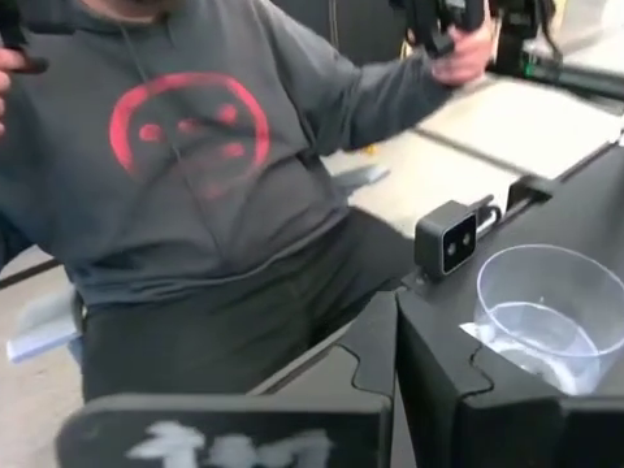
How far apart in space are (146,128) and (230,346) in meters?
0.314

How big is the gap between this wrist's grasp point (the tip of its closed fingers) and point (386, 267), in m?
0.627

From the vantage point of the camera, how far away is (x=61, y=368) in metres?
1.307

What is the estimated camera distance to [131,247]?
24.48 inches

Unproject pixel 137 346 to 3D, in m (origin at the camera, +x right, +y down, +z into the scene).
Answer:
(-0.244, 0.158, 0.613)

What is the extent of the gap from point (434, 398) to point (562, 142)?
240.2cm

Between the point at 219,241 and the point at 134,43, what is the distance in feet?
0.920

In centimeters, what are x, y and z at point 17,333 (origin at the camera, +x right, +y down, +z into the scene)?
(-46.7, 15.9, 71.1)

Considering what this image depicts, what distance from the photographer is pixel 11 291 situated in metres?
1.634

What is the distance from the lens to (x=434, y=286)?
1.048 ft

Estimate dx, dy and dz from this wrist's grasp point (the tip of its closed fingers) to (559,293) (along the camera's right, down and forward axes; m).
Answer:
(0.116, 0.014, 0.111)

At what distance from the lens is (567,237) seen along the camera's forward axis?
342 millimetres

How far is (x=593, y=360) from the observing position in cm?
18.3

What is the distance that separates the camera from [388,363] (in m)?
0.066

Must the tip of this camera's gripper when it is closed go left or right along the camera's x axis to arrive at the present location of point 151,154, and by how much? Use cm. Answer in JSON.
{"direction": "left", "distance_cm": 23.0}

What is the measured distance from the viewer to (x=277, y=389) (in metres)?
0.274

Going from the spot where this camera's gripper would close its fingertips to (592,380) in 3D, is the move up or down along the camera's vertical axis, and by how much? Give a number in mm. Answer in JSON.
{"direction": "down", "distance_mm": 54}

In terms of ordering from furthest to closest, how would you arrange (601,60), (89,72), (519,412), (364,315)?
(601,60) > (89,72) > (364,315) > (519,412)

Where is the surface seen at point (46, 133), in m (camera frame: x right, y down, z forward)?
(-0.318, -0.121, 0.534)

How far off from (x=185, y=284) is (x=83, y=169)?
209mm

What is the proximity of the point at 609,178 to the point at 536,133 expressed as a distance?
2040 mm

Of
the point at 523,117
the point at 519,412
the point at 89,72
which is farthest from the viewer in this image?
the point at 523,117

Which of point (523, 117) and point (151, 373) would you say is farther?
point (523, 117)

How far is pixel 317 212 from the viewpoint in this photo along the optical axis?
0.742m

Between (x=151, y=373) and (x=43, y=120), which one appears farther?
(x=151, y=373)

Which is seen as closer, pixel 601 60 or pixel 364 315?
pixel 364 315

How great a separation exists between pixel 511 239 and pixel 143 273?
522mm
